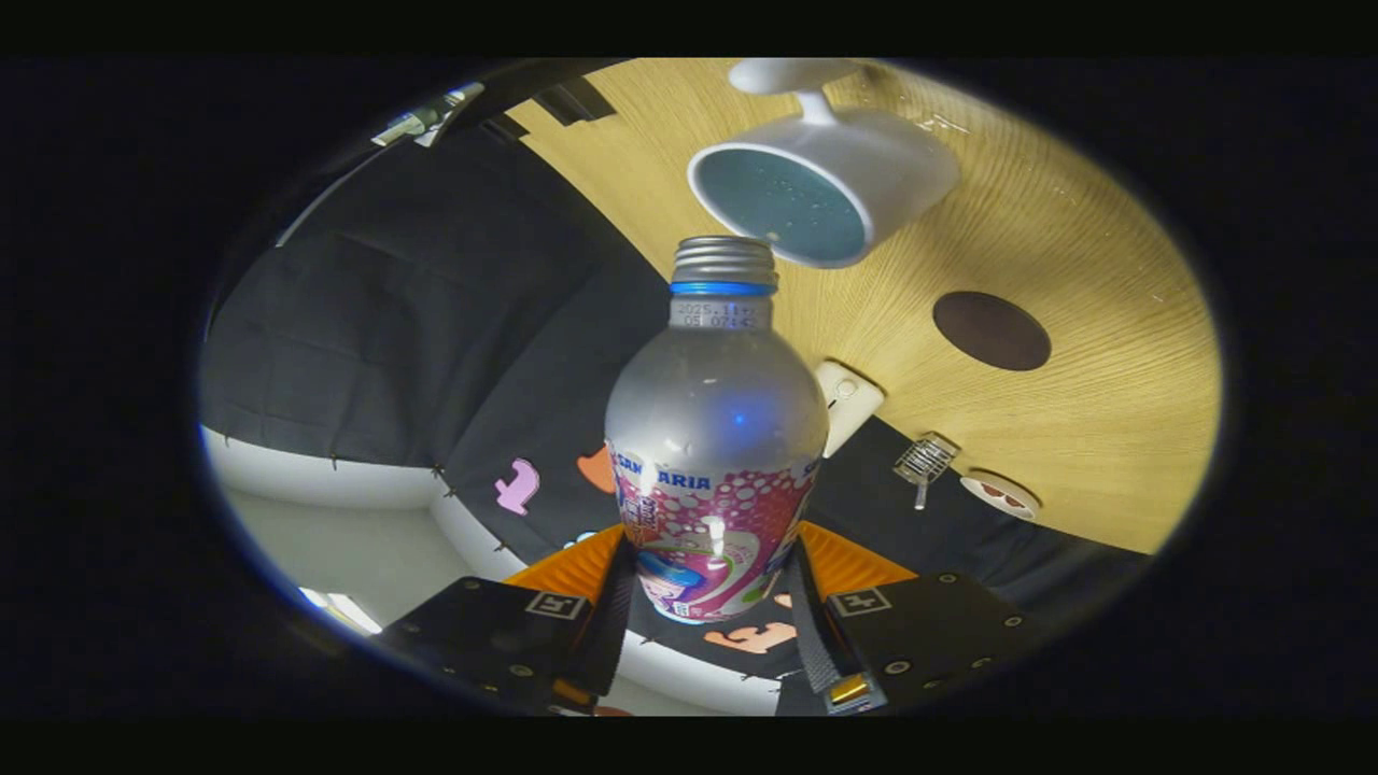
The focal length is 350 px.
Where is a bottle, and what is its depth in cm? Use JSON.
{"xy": [715, 423], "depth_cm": 7.8}
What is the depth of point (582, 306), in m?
0.873
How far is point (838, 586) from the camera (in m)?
0.082
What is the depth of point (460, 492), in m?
1.020
